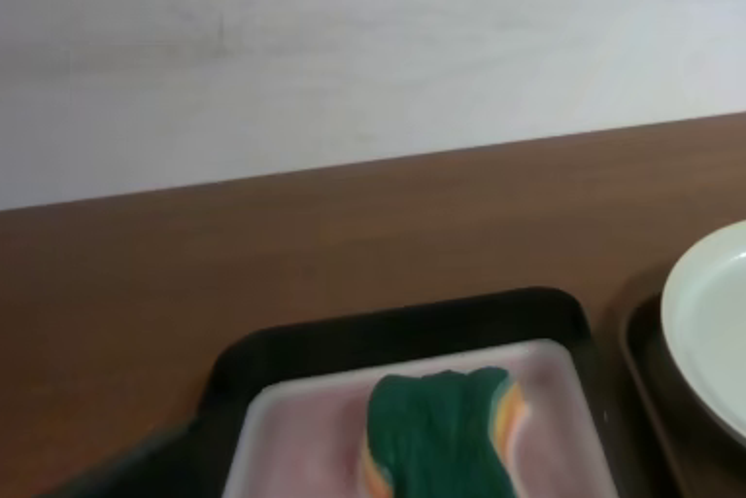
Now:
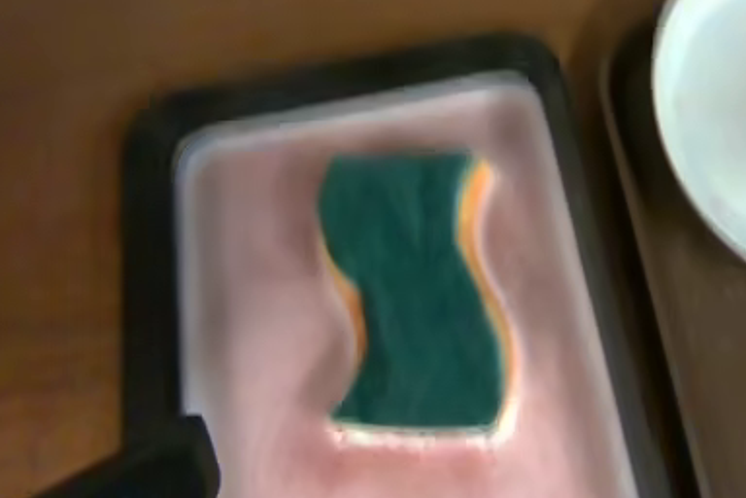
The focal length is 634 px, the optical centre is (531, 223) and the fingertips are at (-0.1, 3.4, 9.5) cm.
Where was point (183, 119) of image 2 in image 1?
[267, 353]
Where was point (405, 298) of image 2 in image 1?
[437, 484]
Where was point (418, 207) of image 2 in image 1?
[457, 413]
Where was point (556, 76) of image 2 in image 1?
[585, 339]
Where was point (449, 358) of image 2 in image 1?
out of view
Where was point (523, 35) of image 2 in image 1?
[552, 289]
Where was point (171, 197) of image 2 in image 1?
[237, 427]
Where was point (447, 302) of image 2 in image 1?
[478, 496]
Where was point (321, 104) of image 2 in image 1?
[381, 358]
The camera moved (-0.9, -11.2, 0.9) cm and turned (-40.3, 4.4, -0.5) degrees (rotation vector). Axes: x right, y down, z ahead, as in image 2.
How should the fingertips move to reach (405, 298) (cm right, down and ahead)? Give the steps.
In image 1: (437, 484)
Lens distortion: small
Without the rotation = (437, 484) rotated by (40.3, -4.4, 0.5) degrees = (388, 17)
Shift in y = 17 - 298 = -281 px
Pixels from centre = 17 - 223 = -206 px
Depth = (focal length * move down - pixels from centre * move ahead) / shift = (634 * (-11.2) - (-206) * 0.9) / (-281) = (-7100.8 - (-185.4)) / (-281) = -6915.4 / (-281) = 24.6 cm
Right of the camera = (x - centre x) * depth / focal length = (405 - 531) * 24.6 / 634 = -4.9 cm
Down from the camera = (y - centre y) * depth / focal length = (298 - 223) * 24.6 / 634 = 2.9 cm
Offset = (right, down, depth) - fingertips = (-4.9, 2.9, 24.6) - (-0.1, 3.4, 9.5) = (-4.8, -0.5, 15.1) cm
Is that point where the fingertips would close? no
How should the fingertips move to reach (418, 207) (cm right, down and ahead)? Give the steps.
In image 1: (457, 413)
Lens distortion: small
Without the rotation = (457, 413) rotated by (40.3, -4.4, 0.5) degrees = (401, -56)
Shift in y = -56 - 207 = -263 px
Pixels from centre = -56 - 223 = -279 px
Depth = (focal length * move down - pixels from centre * move ahead) / shift = (634 * (-11.2) - (-279) * 0.9) / (-263) = (-7100.8 - (-251.1)) / (-263) = -6849.7 / (-263) = 26.0 cm
Right of the camera = (x - centre x) * depth / focal length = (418 - 531) * 26.0 / 634 = -4.6 cm
Down from the camera = (y - centre y) * depth / focal length = (207 - 223) * 26.0 / 634 = -0.7 cm
Offset = (right, down, depth) - fingertips = (-4.6, -0.7, 26.0) - (-0.1, 3.4, 9.5) = (-4.5, -4.1, 16.5) cm
Is that point where the fingertips would close? no
